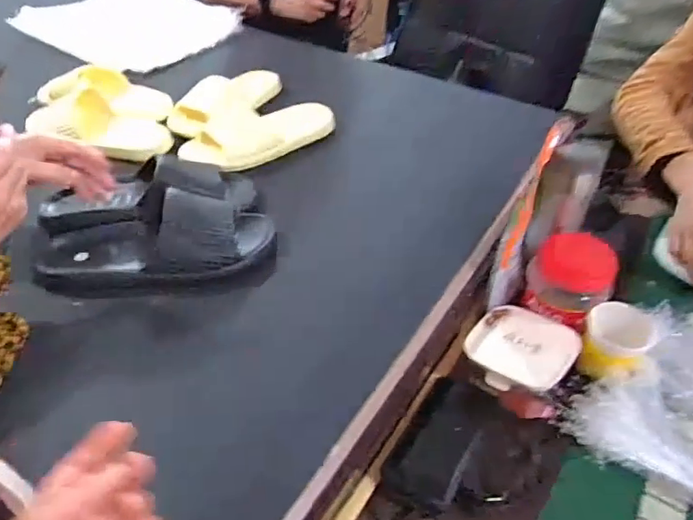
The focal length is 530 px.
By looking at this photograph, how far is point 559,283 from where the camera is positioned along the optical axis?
0.67m

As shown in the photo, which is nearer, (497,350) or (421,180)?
(497,350)

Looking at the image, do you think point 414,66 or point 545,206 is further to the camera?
point 414,66

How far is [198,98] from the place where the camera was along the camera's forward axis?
0.88 meters

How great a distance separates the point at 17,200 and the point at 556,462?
23.95 inches

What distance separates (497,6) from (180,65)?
730mm

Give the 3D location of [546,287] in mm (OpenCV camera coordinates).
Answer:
(252, 36, 677)

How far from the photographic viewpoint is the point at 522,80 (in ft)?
4.12

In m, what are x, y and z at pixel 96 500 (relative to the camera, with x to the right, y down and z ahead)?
(-0.148, 0.142, 0.305)

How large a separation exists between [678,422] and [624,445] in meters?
0.07

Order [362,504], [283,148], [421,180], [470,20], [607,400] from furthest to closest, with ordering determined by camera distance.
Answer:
[470,20] → [421,180] → [283,148] → [607,400] → [362,504]

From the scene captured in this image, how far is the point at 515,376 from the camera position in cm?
60.3

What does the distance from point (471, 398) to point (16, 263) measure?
59.5cm

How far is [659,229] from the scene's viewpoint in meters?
0.84

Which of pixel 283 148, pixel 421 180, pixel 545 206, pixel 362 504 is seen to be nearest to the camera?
pixel 362 504

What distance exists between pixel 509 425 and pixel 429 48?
1.10m

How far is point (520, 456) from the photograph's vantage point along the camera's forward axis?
1.883 ft

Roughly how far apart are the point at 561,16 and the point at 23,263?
1.12m

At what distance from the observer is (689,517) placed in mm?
564

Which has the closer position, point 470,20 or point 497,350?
point 497,350

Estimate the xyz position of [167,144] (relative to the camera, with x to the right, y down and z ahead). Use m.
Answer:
(-0.277, -0.177, 0.816)

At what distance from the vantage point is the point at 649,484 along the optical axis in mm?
560

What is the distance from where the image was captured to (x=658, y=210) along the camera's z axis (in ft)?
2.74
